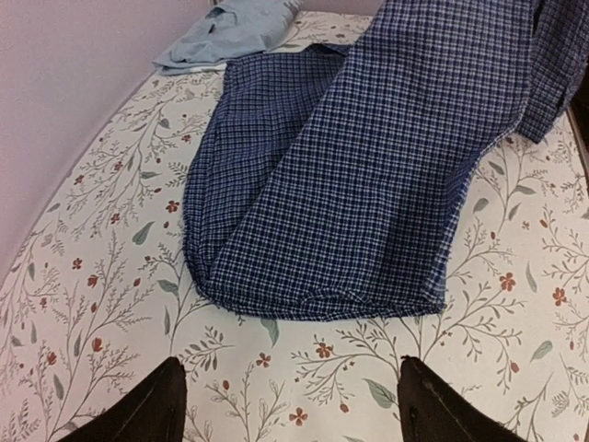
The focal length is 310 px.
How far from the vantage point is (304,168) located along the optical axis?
262mm

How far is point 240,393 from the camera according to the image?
224 mm

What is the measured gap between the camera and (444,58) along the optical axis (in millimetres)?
195

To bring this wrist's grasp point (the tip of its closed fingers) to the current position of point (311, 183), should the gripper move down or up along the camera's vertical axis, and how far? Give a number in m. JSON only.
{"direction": "up", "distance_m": 0.080}

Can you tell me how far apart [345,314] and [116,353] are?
0.220 metres

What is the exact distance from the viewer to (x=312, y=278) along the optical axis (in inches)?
9.93

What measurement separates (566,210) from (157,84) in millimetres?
626

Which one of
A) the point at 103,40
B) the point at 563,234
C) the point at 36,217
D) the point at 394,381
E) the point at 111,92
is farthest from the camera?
the point at 111,92

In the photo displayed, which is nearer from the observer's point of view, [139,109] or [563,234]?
[563,234]

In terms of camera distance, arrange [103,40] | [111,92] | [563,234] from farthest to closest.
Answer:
[111,92], [103,40], [563,234]

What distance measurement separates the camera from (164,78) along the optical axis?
0.488 metres

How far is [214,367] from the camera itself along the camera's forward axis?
23.7cm

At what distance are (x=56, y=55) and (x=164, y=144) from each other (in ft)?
0.780

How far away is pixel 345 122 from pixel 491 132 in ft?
0.396

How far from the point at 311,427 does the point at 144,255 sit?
0.232 meters

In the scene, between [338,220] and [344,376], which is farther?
[338,220]

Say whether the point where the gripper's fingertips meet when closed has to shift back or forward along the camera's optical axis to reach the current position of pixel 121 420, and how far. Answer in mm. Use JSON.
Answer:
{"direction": "back", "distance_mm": 38}

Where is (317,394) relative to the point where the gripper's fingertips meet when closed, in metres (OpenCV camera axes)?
(0.019, 0.086, 0.123)

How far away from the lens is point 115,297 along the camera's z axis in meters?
0.283

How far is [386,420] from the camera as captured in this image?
198mm

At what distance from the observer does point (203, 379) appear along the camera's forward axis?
0.764 feet

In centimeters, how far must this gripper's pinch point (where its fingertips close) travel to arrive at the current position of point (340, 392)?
15.3

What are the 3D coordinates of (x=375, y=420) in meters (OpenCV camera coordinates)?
(0.064, 0.155, 0.199)

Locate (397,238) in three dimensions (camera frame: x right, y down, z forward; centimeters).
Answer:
(8.8, 1.8, 25.2)

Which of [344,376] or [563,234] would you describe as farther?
[563,234]

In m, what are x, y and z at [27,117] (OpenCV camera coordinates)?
(-0.380, -0.143, 0.324)

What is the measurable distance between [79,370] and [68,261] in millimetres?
136
